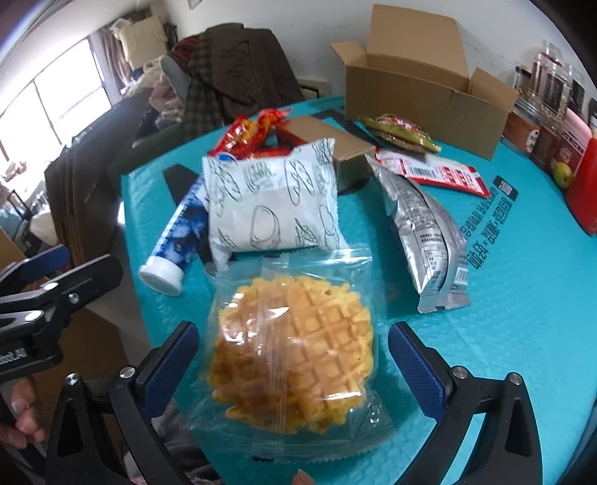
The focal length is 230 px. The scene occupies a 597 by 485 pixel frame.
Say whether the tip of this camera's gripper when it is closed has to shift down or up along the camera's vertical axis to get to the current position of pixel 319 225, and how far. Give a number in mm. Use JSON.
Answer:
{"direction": "up", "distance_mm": 55}

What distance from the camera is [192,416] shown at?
0.097 meters

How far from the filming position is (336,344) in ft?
0.333

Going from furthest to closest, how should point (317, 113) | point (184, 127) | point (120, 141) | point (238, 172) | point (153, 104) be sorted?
1. point (153, 104)
2. point (120, 141)
3. point (184, 127)
4. point (317, 113)
5. point (238, 172)

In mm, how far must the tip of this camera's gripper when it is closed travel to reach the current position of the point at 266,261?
42

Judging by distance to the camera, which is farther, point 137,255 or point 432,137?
point 432,137

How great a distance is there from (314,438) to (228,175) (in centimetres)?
16.3

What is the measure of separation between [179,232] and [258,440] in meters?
0.138

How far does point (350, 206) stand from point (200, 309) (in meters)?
0.140

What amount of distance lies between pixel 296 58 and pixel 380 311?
1127 millimetres

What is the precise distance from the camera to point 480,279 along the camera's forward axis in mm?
134

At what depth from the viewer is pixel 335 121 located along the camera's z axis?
287 millimetres

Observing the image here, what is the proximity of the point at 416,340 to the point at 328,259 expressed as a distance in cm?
8.0

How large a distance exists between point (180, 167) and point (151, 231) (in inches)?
3.89

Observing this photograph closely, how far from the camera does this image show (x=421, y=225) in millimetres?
124

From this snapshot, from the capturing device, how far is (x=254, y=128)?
22.5 cm

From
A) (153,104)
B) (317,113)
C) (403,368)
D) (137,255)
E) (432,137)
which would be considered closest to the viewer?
(403,368)

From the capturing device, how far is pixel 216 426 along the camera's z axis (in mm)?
91

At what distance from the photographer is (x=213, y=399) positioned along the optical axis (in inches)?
3.84

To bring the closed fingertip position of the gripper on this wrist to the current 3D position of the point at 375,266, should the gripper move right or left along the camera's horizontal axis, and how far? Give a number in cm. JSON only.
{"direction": "right", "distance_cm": 5.4}

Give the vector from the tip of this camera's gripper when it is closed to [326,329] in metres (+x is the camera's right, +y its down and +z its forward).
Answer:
(0.014, -0.001, -0.024)

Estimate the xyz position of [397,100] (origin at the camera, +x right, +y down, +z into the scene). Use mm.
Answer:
(132, -199, 225)

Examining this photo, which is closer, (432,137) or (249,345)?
(249,345)

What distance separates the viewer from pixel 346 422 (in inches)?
3.49

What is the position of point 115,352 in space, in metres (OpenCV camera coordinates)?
(-0.834, 0.452, 0.752)

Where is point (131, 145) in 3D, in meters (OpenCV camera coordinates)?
(-0.892, -0.598, 0.918)

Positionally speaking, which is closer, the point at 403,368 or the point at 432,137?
the point at 403,368
